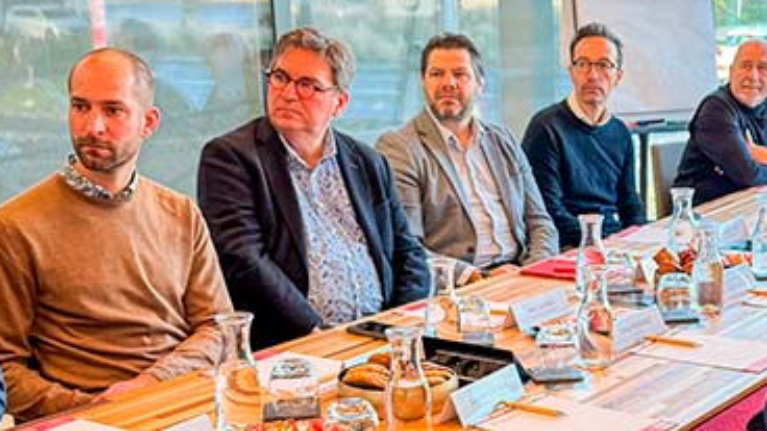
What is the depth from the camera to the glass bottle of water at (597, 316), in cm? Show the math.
Edges: (595, 265), (595, 367)
Real span across the line of sight ≈ 22.8 cm
Span in pixels = 367 − 265 = 102 px
Focal length ≈ 1270 px
Distance from the camera = focal length × real span / span in pixels = 1270 × 22.8 / 102 = 283.9 cm
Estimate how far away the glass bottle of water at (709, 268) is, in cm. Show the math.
Edges: (708, 221), (708, 315)
Real span across the line of sight ≈ 23.7 cm
Span in pixels = 315 − 221 = 94 px
Distance from the camera = focal length × real span / span in pixels = 1270 × 23.7 / 94 = 320.2 cm
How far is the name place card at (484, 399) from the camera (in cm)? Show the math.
Edges: (454, 414), (522, 381)
Real span across the line of sight ≈ 14.3 cm
Span in pixels = √((522 − 454)² + (414 − 381)²) = 76 px
Distance from the camera = focal length × real span / span in pixels = 1270 × 14.3 / 76 = 239.0 cm
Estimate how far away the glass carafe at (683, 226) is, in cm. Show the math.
Edges: (684, 187), (679, 257)
Real span across the line of sight ≈ 20.3 cm
Span in pixels = √((684 − 679)² + (257 − 187)²) = 70 px
Distance from the camera = focal length × real span / span in pixels = 1270 × 20.3 / 70 = 368.3 cm
